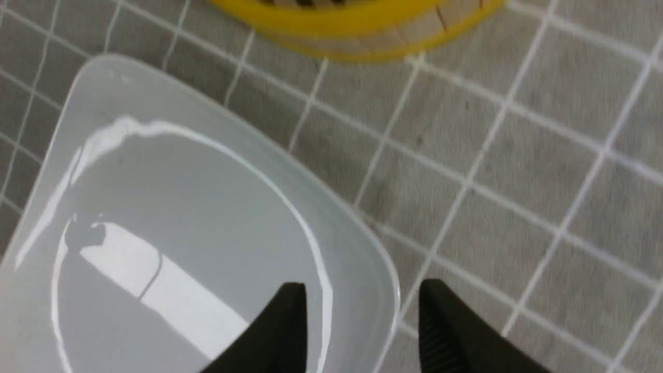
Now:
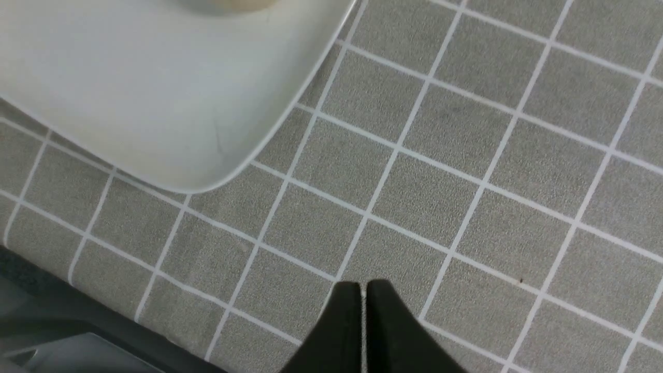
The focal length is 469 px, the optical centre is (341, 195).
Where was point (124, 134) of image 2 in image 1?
out of view
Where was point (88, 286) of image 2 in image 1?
out of view
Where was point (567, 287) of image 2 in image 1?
out of view
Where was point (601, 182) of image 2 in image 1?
out of view
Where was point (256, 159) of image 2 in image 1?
out of view
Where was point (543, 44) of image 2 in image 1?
out of view
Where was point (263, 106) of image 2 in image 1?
out of view
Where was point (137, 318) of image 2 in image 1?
out of view
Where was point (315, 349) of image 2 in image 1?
on the gripper
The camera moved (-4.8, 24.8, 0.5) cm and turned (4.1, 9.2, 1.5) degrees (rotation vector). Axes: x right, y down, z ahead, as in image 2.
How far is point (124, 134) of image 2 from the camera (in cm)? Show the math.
Match in image 1: out of view, so can't triangulate
Depth by eye ~ 27.2 cm
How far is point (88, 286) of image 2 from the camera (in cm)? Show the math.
Match in image 1: out of view, so can't triangulate
Depth by eye ~ 28.2 cm
